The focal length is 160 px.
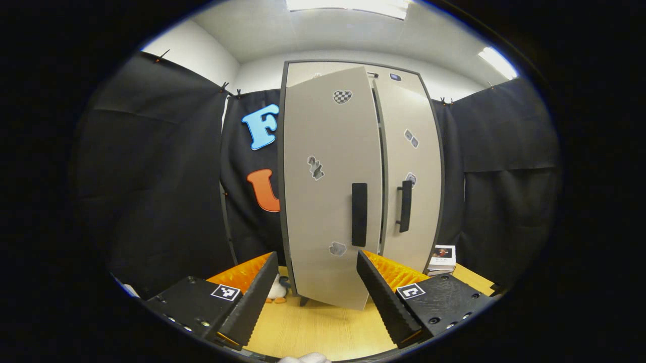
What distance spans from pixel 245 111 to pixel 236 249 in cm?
102.9

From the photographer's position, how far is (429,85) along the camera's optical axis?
1.026 metres

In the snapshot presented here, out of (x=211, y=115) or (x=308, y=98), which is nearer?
(x=308, y=98)

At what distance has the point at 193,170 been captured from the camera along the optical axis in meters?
0.616

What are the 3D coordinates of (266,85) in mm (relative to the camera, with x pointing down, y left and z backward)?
(-995, 489, -1120)

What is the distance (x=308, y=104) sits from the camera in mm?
362

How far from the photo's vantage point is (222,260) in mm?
752

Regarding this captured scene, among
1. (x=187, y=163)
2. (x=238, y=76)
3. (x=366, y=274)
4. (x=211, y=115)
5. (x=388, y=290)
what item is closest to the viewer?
(x=388, y=290)

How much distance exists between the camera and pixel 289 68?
386 millimetres

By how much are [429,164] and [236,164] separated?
940 mm

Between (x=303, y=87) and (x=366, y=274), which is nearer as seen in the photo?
(x=366, y=274)

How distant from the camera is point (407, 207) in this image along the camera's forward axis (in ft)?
1.060

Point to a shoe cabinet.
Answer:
(333, 191)

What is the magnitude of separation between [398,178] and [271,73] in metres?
1.547

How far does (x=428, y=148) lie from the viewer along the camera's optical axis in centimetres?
36.1

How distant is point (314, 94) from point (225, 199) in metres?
0.849

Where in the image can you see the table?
(323, 327)

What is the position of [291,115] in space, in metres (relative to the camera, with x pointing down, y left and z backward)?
(-0.204, 0.078, -0.383)

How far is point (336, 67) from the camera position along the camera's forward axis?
0.395m
